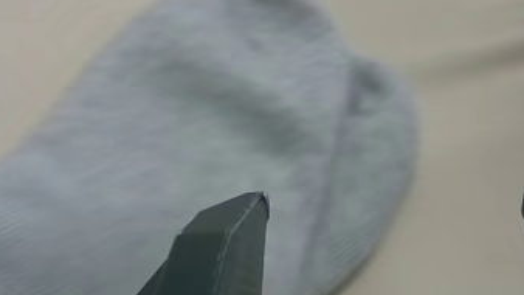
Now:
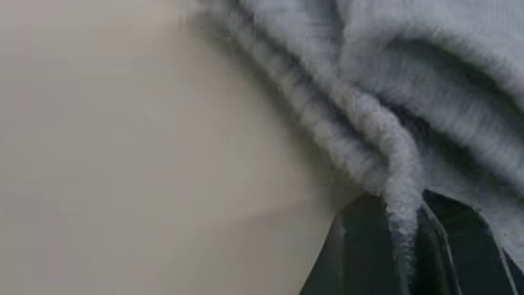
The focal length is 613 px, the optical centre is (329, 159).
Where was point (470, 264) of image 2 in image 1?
on the gripper
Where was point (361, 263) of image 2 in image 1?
on the gripper
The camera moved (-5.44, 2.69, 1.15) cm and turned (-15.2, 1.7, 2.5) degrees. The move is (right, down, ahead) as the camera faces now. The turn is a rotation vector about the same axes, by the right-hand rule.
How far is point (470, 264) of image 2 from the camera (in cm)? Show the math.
Match in image 1: it moves with the camera, so can't triangulate
Estimated depth: about 7.1 cm
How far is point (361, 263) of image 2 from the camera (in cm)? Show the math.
Match in image 1: it moves with the camera, so can't triangulate
Estimated depth: about 7.0 cm
